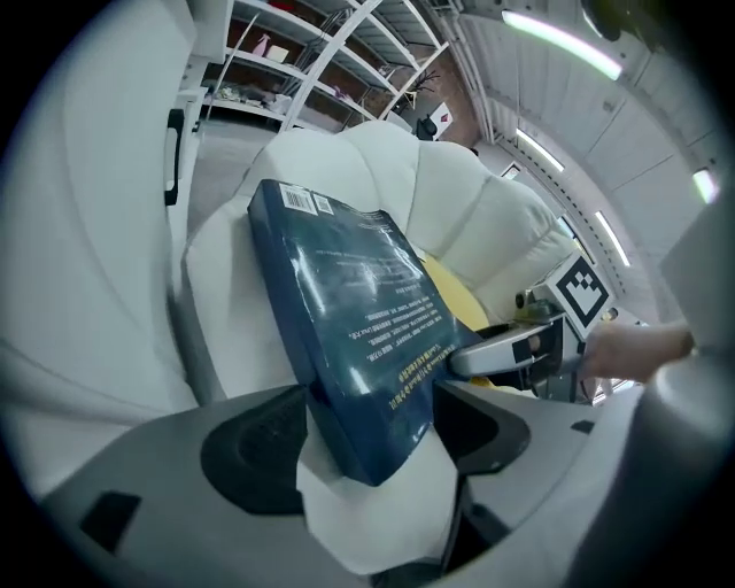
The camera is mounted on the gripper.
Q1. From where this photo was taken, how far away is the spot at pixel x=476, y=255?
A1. The range from the camera to the spot at pixel x=476, y=255 is 40.8 centimeters.

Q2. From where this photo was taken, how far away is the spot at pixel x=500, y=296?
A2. The range from the camera to the spot at pixel x=500, y=296 is 38.2 centimeters.

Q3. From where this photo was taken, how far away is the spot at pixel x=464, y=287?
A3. The range from the camera to the spot at pixel x=464, y=287 is 38.3 centimeters.

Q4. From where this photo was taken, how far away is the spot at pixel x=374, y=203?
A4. The range from the camera to the spot at pixel x=374, y=203 is 27.8 centimeters.

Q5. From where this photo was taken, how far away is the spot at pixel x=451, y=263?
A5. The range from the camera to the spot at pixel x=451, y=263 is 43.1 centimeters.

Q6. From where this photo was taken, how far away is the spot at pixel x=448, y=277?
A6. The range from the camera to the spot at pixel x=448, y=277 is 38.0 centimeters.

